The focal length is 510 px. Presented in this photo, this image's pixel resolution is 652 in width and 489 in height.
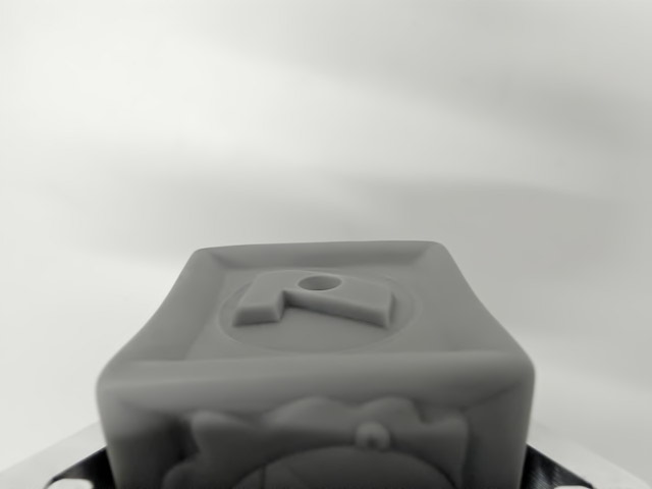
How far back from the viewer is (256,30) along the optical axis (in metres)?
0.182

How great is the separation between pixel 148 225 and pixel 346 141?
0.084 m

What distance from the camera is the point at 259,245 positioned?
0.191 metres

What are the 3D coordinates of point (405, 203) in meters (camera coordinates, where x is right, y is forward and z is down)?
(0.028, 0.198, -0.017)

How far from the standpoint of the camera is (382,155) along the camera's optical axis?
19.3 centimetres

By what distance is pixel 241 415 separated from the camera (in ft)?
0.227

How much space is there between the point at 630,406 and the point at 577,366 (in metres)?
0.032

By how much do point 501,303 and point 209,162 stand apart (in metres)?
0.128

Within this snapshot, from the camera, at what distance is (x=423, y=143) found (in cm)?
19.2

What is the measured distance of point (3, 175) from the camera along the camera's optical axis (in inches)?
7.82

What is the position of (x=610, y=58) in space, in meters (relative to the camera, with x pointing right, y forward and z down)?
(0.097, 0.182, -0.066)

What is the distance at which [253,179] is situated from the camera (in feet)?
0.646

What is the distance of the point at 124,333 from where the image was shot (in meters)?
0.216

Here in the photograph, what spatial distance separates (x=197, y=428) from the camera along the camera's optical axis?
0.070 metres

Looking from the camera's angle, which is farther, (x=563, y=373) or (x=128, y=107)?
(x=563, y=373)

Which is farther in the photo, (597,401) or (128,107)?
(597,401)

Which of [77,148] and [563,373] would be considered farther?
[563,373]

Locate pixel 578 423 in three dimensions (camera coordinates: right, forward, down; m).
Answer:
(0.105, 0.224, 0.076)

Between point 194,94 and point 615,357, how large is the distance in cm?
19.7

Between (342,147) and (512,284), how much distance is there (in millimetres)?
87

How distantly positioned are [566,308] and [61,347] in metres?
0.209
